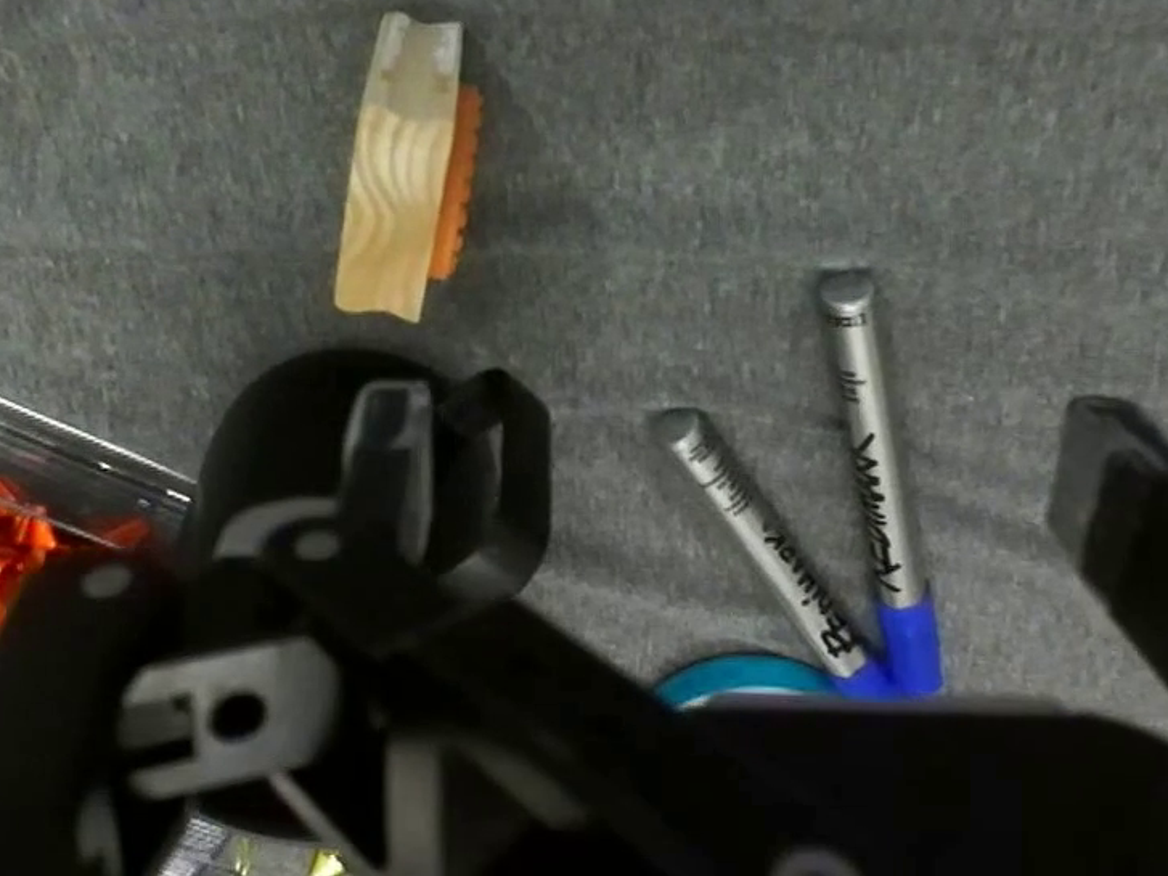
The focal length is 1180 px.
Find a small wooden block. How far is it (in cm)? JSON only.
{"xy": [400, 172], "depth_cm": 24.5}
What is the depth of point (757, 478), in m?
0.35
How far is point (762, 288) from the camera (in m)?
0.31
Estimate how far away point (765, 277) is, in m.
0.31
